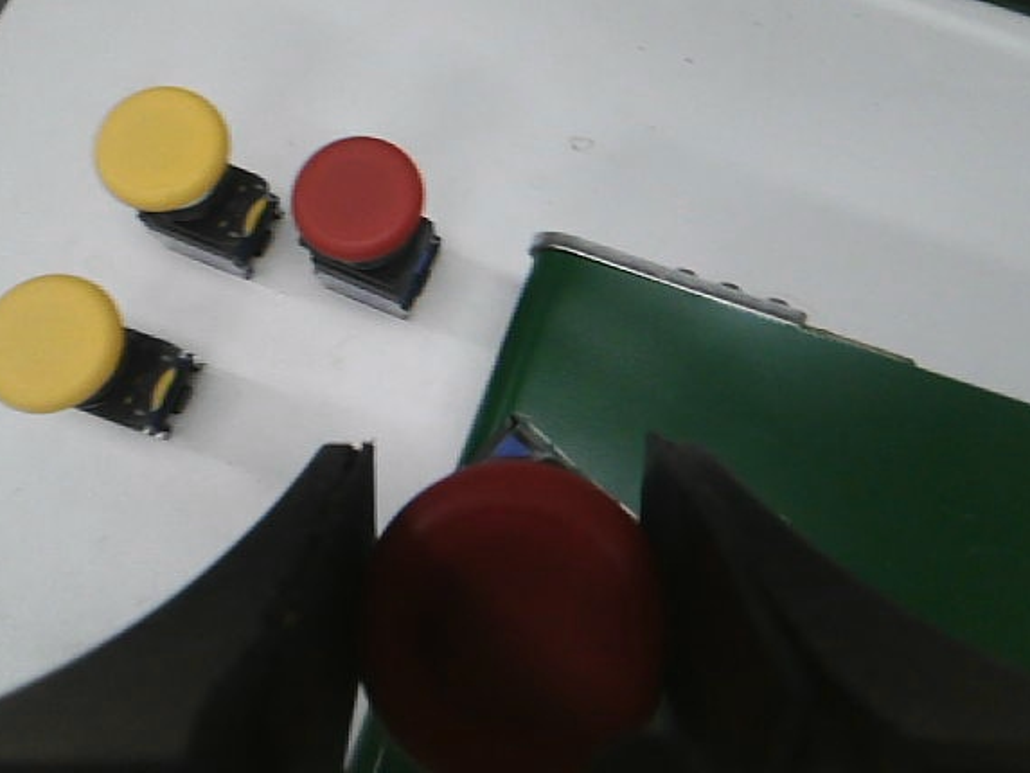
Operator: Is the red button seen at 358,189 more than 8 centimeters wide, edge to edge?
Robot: no
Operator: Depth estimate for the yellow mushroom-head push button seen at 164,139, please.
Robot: around 25.5 centimeters
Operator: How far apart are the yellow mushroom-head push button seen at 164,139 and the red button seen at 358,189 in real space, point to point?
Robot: around 5.8 centimeters
